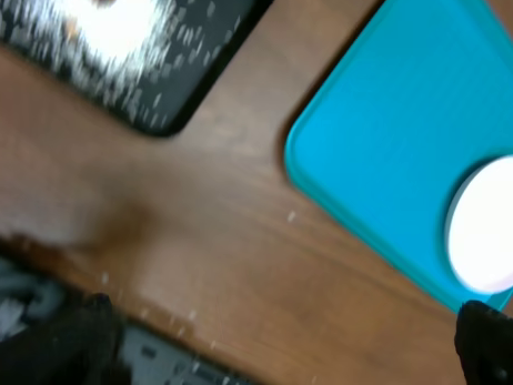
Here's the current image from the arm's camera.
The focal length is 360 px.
the teal tray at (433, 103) distance from fingertips (inches)	16
